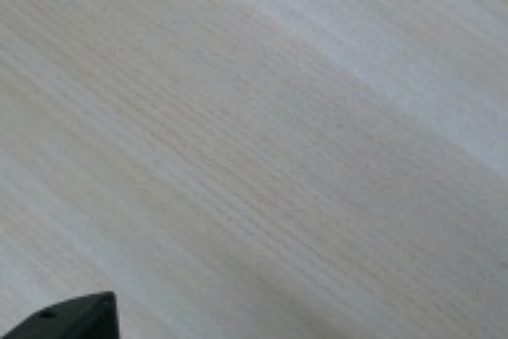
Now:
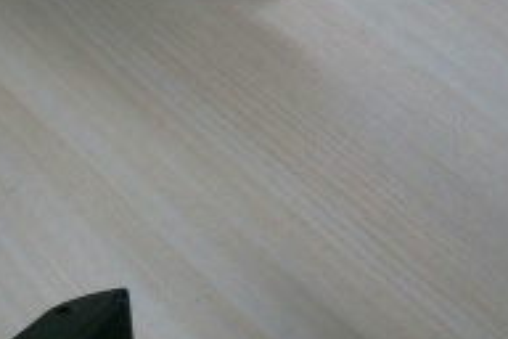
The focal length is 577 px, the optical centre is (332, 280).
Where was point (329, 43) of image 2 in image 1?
[208, 22]
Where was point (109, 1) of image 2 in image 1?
out of view
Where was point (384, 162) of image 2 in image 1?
[269, 138]
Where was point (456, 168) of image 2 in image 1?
[339, 139]
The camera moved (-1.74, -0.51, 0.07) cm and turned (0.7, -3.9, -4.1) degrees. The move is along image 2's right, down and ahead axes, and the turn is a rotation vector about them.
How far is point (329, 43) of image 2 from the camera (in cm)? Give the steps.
Same point in image 1: (208, 22)
Lens distortion: small
Without the rotation = (208, 22) rotated by (-0.7, 3.9, 4.1) degrees = (267, 27)
Disparity in x = 267 - 329 = -62 px
Pixels from centre = 267 - 332 = -65 px
Depth = (focal length · move right - pixels from centre · move ahead) / disparity = (577 · (-1.74) - (-65) · 0.07) / (-62) = (-1003.98 - (-4.55)) / (-62) = -999.43 / (-62) = 16.1 cm
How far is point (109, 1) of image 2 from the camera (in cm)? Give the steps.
Same point in image 1: out of view, so can't triangulate
Depth by eye ≈ 17.5 cm
